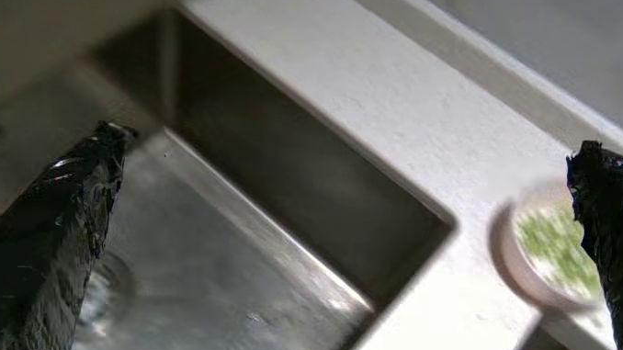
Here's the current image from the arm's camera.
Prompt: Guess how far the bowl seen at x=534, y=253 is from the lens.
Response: 54.2 cm

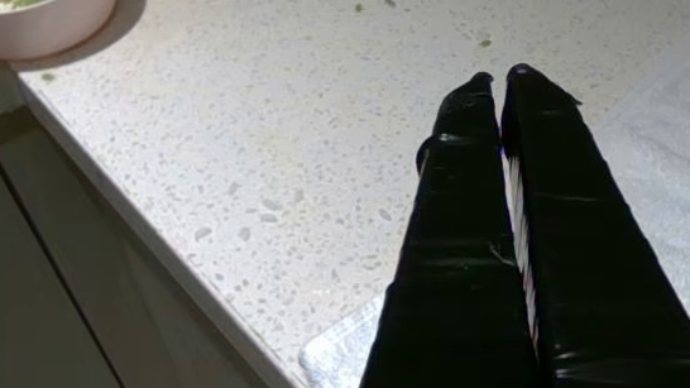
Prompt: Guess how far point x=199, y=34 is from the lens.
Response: 53.5 cm

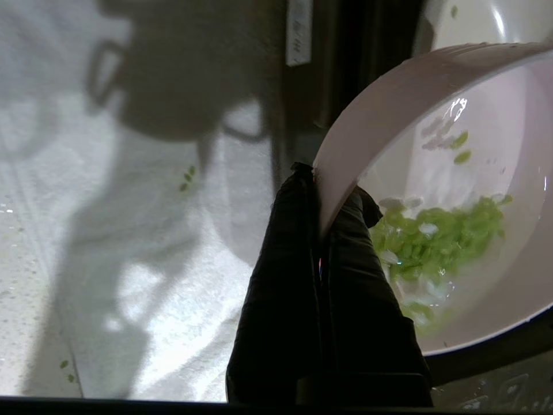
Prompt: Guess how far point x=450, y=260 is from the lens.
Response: 16.9 cm

